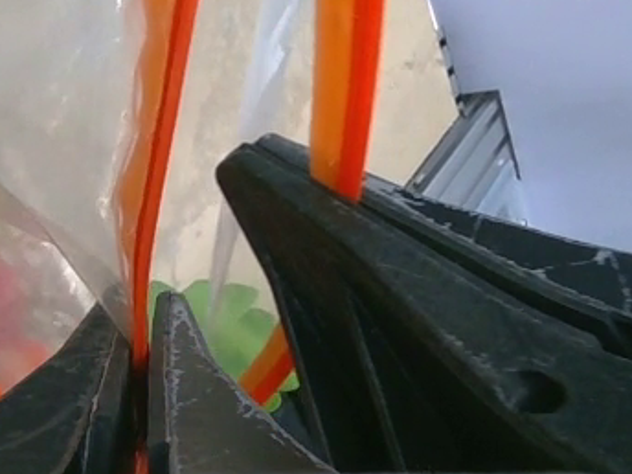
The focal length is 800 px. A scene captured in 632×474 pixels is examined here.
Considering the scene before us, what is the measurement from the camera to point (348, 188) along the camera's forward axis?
0.15 meters

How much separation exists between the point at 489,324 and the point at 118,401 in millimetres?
62

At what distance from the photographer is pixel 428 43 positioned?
694 mm

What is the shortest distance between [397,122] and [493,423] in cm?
54.9

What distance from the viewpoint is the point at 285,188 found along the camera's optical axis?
0.16m

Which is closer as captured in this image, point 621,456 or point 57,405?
point 57,405

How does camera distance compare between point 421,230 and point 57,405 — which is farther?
point 421,230

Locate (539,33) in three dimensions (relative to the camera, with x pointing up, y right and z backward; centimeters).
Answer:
(18.2, 19.5, -73.2)

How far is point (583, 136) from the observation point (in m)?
0.78

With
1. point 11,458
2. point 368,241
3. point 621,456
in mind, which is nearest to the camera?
point 11,458

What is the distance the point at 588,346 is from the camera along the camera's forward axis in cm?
12.5

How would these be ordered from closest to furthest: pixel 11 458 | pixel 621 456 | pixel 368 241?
pixel 11 458 → pixel 621 456 → pixel 368 241

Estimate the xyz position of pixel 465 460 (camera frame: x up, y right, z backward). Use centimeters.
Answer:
(-3.5, 2.3, -13.4)

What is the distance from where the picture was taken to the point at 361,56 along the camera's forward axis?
0.13m

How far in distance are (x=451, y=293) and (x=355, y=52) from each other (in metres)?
0.04

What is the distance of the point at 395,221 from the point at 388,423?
3.6 cm

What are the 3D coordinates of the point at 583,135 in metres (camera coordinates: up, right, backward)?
(0.096, 0.242, -0.773)

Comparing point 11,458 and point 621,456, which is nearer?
point 11,458

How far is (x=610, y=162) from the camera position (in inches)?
30.59

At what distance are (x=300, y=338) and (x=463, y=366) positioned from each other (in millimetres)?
50

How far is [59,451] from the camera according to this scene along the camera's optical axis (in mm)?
74

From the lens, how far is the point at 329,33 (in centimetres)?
13.4

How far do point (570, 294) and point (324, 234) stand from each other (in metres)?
0.04
